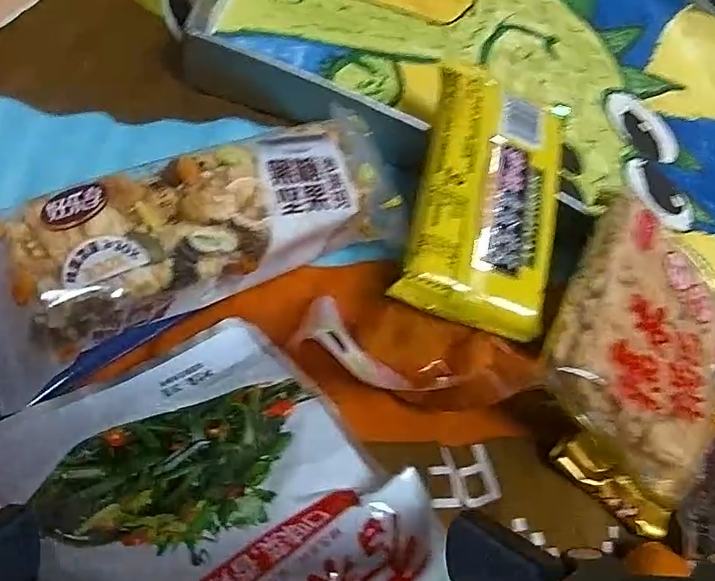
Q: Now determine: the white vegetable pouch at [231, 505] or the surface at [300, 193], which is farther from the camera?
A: surface at [300, 193]
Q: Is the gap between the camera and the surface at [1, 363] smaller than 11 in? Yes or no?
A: Yes
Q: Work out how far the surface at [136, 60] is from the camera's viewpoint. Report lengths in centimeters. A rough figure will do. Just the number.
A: 23
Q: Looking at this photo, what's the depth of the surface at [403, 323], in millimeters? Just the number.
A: 207
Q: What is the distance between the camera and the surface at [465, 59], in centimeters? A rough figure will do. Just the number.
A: 31
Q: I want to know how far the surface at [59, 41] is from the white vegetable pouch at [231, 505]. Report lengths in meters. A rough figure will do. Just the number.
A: 0.19
